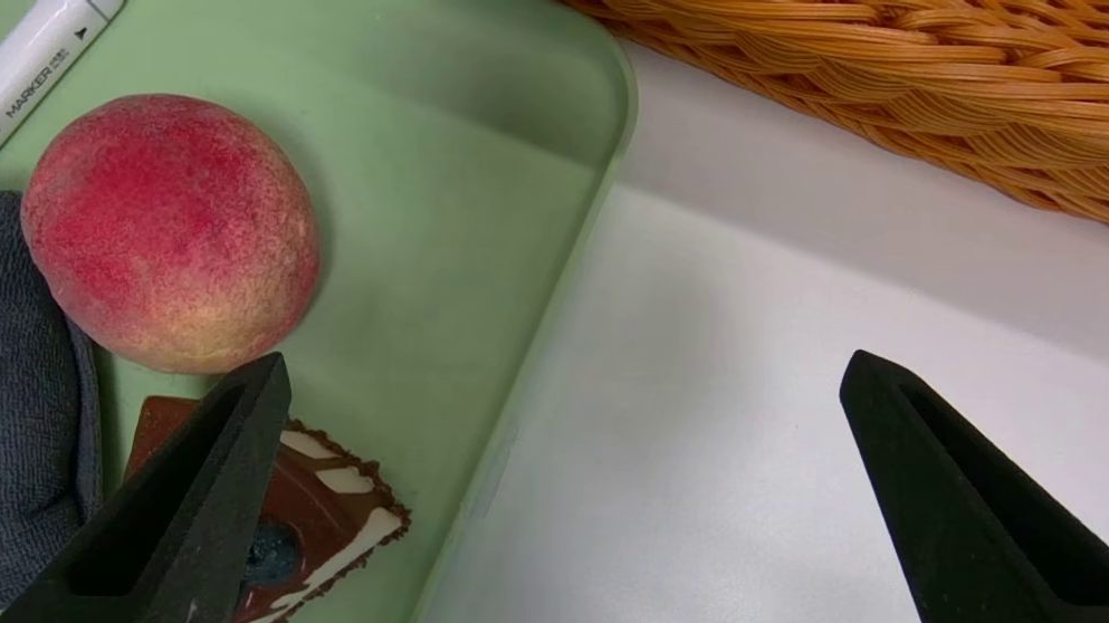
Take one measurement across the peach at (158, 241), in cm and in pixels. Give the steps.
Actual span ≈ 6.8 cm
Opposite edges: (55, 298), (293, 168)
Span in pixels = √((293 - 55)² + (298 - 168)²) = 271 px
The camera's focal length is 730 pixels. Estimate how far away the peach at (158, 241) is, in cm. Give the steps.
Distance from the camera = focal length · actual span / span in pixels = 730 · 6.8 / 271 = 18.3 cm
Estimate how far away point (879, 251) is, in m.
0.225
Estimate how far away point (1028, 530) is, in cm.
7.8
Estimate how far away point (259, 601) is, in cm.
18.2
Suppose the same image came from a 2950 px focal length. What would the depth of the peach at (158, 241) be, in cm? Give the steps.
Distance from the camera = focal length · actual span / span in pixels = 2950 · 6.8 / 271 = 74.0 cm
